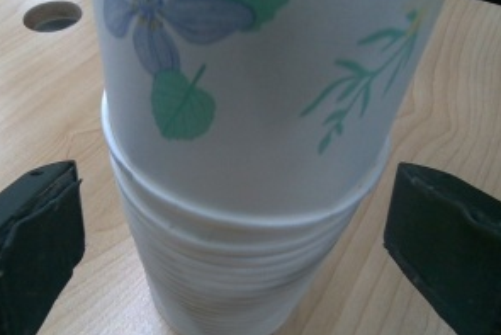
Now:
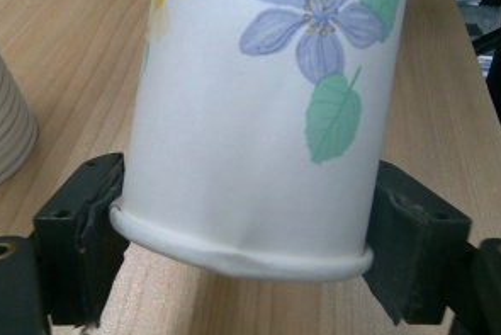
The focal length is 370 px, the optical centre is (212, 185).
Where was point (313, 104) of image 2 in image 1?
moved
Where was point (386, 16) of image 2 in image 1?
moved
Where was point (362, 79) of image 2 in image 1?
moved
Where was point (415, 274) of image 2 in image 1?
on the gripper
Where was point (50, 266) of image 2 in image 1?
on the gripper
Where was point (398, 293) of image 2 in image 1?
on the gripper
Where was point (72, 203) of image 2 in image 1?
on the gripper
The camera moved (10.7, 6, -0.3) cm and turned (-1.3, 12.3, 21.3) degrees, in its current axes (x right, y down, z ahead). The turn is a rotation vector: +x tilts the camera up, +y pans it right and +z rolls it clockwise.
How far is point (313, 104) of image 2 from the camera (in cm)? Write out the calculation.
Same point in image 1: it moved, so can't triangulate
Depth: about 6.4 cm
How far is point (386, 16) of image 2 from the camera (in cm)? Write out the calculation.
Same point in image 1: it moved, so can't triangulate
Depth: about 6.5 cm
